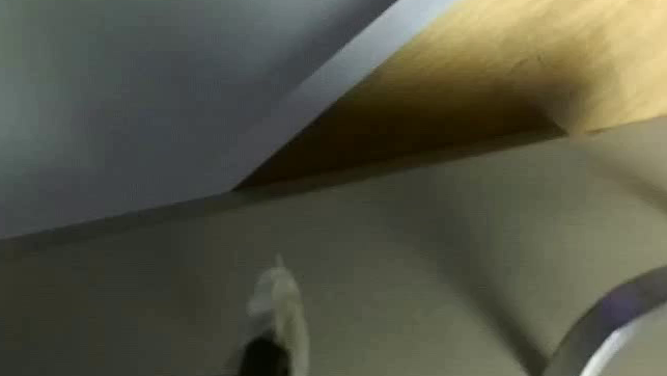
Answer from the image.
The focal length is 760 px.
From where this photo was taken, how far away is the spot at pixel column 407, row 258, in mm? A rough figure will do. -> Roughly 229 millimeters.
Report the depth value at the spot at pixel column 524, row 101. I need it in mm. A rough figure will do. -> Roughly 449 millimeters.
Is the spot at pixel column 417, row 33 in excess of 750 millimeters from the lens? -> No.
